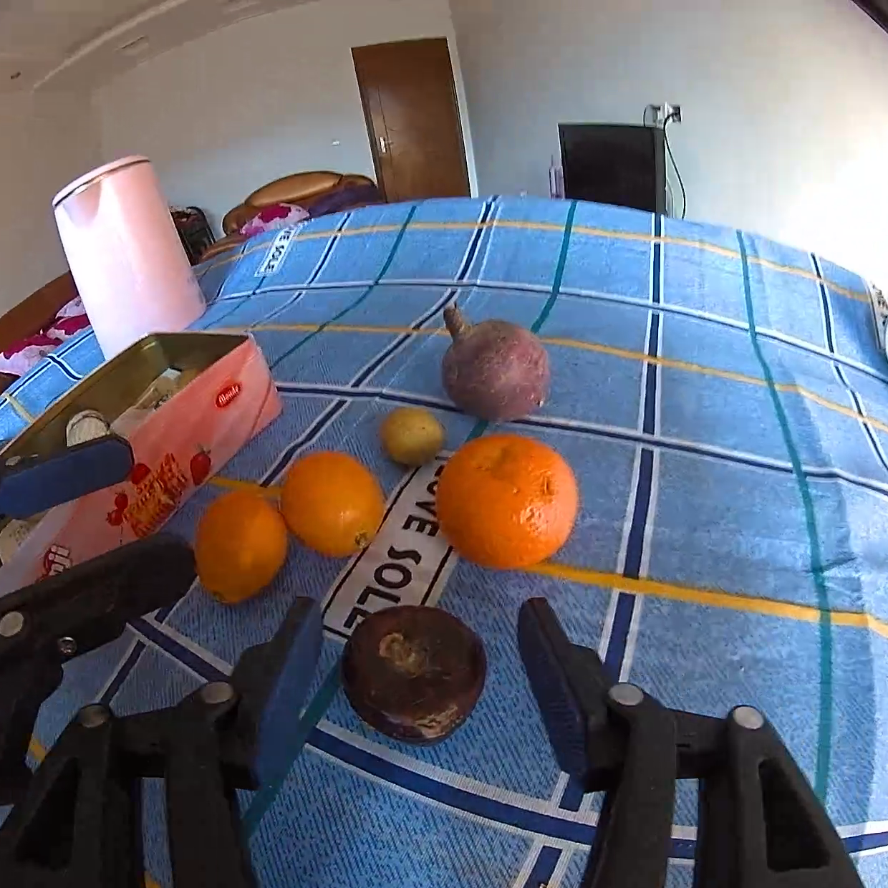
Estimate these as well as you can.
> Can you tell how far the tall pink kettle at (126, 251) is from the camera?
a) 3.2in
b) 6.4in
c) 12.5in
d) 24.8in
c
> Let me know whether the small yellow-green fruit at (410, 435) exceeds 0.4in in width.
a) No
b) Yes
b
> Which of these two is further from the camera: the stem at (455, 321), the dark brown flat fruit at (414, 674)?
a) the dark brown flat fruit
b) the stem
b
